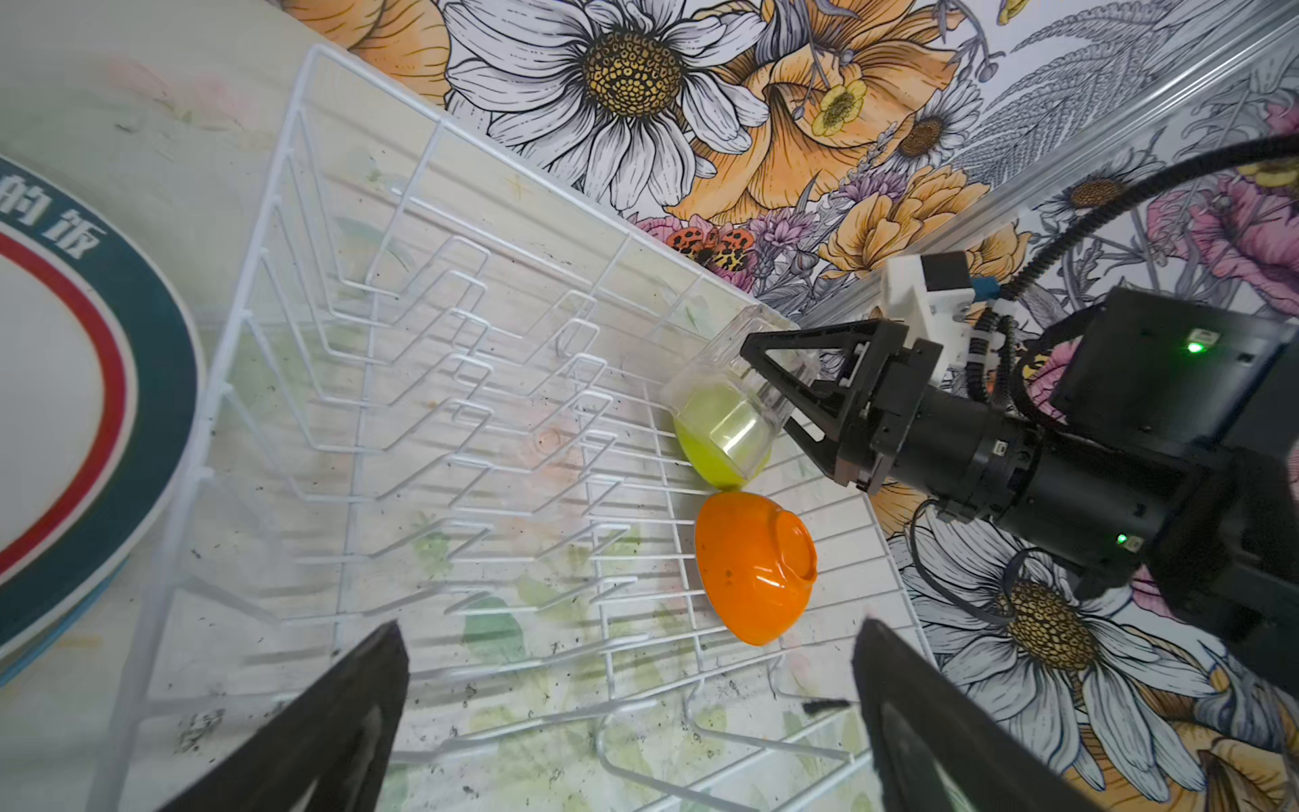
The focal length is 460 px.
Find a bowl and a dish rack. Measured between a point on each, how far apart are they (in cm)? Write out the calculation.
Bowl: at (755, 551), depth ≈ 34.5 cm
Dish rack: at (435, 469), depth ≈ 28.3 cm
Difference across the image ≈ 22.6 cm
Depth difference = 34.5 - 28.3 = 6.2 cm
Distance = √(difference across the image² + depth difference²) = √(22.6² + 6.2²) = 23.4 cm
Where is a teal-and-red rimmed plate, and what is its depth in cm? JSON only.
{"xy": [101, 365], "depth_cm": 17.7}
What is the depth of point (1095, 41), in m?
0.528
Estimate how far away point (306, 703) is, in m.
0.070
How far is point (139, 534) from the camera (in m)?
0.154
